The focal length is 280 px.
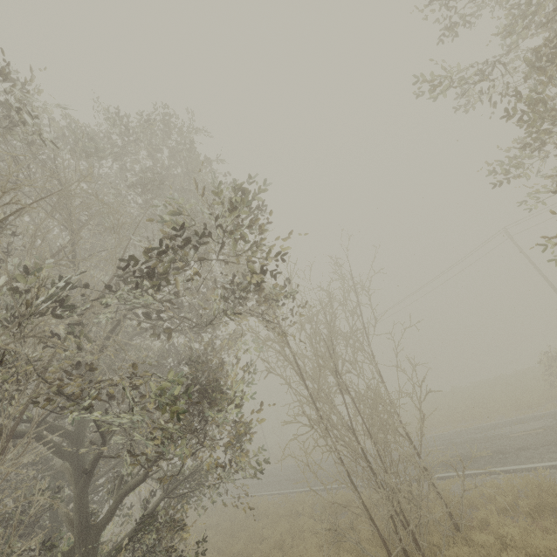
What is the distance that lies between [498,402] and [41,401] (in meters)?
27.1

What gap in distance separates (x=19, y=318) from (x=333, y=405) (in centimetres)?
1004

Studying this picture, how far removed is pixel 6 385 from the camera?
167 inches

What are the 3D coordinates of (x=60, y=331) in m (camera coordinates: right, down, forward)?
(-5.14, 1.24, 6.59)

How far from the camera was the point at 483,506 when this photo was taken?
982cm

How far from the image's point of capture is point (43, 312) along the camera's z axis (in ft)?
15.4

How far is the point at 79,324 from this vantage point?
19.2ft

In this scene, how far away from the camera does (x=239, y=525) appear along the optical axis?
55.3 feet

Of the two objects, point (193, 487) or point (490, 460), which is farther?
point (490, 460)

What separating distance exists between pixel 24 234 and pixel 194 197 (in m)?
7.01

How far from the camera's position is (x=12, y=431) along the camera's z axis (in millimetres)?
5043

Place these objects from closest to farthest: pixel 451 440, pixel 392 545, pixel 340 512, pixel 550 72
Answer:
pixel 550 72
pixel 392 545
pixel 340 512
pixel 451 440

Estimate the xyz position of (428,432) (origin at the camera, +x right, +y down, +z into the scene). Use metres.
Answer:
(11.77, 12.09, 22.01)

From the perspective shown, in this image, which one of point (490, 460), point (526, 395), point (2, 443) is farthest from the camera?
point (526, 395)

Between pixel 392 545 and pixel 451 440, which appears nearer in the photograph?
pixel 392 545

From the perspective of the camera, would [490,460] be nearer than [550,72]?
No

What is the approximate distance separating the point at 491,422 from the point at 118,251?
23.2m

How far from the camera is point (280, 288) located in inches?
245

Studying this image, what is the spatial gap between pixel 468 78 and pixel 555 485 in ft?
42.2

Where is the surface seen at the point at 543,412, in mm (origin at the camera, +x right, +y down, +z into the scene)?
(15178, 7660, 16037)

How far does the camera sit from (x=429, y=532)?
32.2ft

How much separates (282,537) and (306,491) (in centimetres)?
615

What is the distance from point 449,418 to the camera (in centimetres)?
2234
